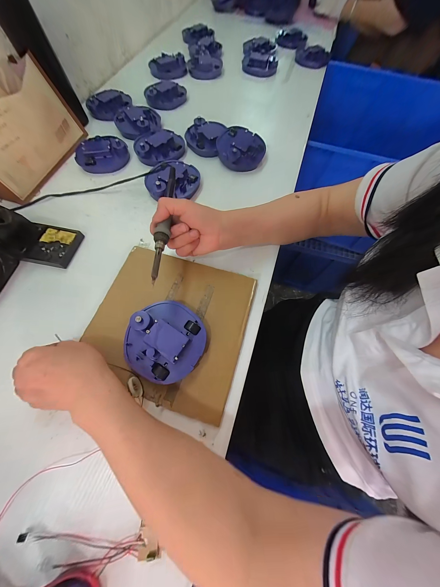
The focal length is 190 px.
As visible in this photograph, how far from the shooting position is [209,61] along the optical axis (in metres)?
0.57

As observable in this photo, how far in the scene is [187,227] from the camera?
27.9 cm

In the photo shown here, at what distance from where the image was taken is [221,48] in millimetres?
643

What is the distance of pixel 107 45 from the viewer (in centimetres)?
51.1

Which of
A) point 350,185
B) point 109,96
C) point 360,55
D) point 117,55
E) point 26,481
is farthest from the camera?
point 360,55

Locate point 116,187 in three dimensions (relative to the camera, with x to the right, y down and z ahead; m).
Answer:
(-0.211, -0.216, 0.393)

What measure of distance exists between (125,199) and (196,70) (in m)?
0.52

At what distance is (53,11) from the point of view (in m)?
0.42

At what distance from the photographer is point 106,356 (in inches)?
10.69

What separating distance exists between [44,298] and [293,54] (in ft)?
3.37

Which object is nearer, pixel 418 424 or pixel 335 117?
pixel 418 424

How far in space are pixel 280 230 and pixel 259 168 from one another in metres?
0.21

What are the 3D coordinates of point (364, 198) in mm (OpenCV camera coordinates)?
(200, -130, 267)

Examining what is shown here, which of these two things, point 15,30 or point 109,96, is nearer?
point 15,30

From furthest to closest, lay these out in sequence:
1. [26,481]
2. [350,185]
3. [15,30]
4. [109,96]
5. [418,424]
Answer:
1. [109,96]
2. [15,30]
3. [350,185]
4. [26,481]
5. [418,424]

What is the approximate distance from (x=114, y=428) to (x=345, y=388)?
247 millimetres

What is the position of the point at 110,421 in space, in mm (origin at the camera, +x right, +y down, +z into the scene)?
(-104, 121, 182)

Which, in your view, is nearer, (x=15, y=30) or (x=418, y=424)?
(x=418, y=424)

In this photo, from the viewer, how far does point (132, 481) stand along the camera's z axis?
0.16m

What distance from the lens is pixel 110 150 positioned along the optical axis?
412 millimetres

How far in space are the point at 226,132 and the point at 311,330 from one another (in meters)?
0.47

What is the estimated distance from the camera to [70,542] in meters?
0.21

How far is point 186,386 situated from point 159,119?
604 mm
